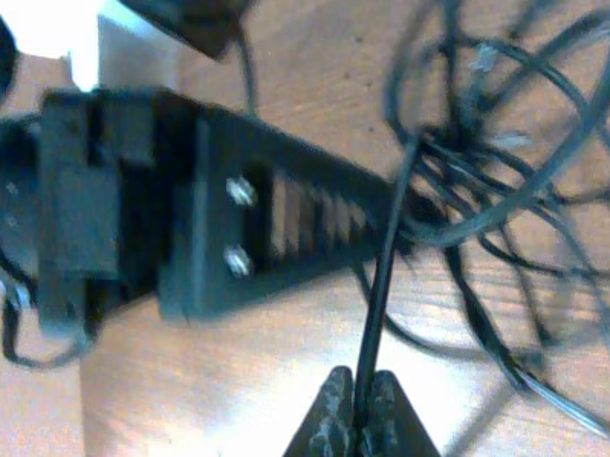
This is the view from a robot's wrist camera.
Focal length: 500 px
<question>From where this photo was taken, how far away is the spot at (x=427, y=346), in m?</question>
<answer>Close to 0.375 m.</answer>
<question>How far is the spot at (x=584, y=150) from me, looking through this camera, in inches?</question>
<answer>11.0 in or so.</answer>
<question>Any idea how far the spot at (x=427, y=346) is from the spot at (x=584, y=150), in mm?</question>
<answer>I'd say 184 mm.</answer>
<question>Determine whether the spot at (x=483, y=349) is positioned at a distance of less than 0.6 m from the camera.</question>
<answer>yep</answer>
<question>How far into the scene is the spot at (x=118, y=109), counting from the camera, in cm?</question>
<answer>Maybe 12.9 cm.</answer>
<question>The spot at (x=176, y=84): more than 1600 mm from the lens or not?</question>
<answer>nope</answer>
